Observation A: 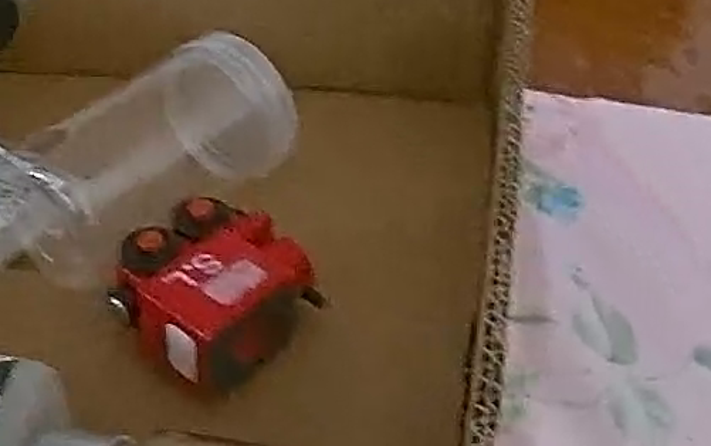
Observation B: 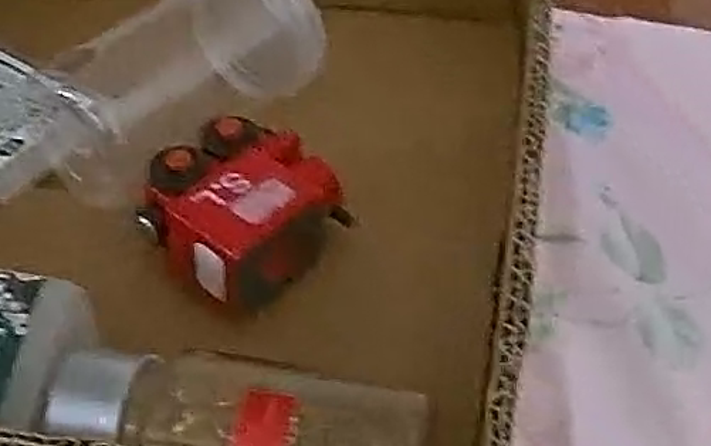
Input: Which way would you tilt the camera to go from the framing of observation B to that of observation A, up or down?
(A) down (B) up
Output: (B)
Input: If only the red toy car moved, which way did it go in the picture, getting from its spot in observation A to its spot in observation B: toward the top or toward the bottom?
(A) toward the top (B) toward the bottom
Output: (A)
